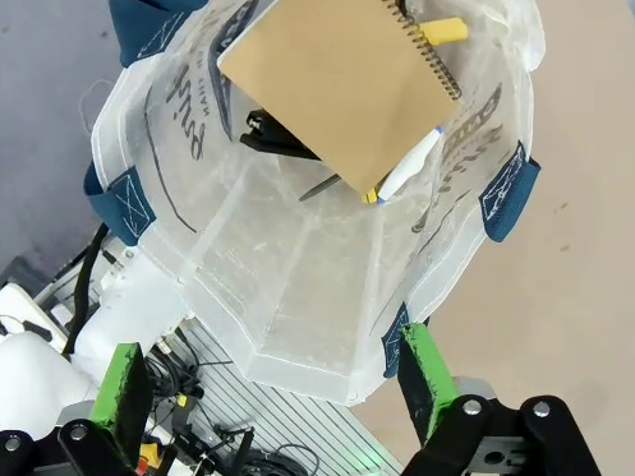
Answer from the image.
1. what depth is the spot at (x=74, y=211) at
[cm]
175.7
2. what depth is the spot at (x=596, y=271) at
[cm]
52.3
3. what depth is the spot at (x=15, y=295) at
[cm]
90.0
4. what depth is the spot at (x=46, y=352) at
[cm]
52.7
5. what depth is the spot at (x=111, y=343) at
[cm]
62.8
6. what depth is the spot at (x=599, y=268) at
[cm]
52.0
